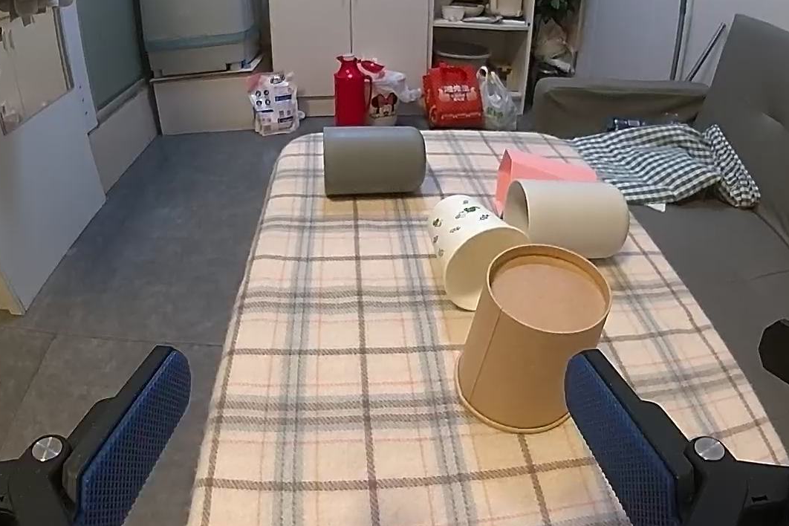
Operator: Is the wide cylinder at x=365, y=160 less wide than 0.1 meters?
Robot: yep
Operator: The wide cylinder is where the pink box at x=518, y=164 has to end up. Which way does it move, left or right?
Robot: left
